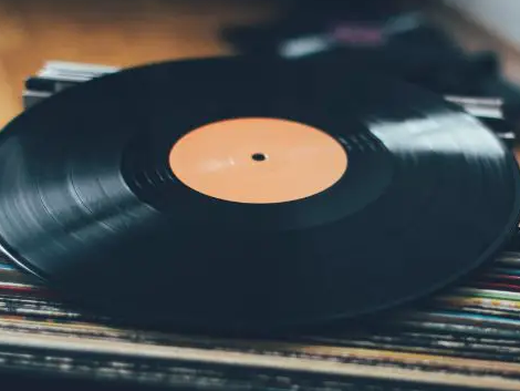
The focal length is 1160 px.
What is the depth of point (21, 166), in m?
0.625
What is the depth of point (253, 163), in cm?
65.2
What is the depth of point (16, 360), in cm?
53.0
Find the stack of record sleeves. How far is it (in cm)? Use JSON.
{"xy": [321, 364], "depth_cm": 53.0}
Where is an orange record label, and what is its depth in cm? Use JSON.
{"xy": [257, 161], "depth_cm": 65.4}
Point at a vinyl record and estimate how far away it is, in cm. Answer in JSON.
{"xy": [243, 194], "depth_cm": 62.2}
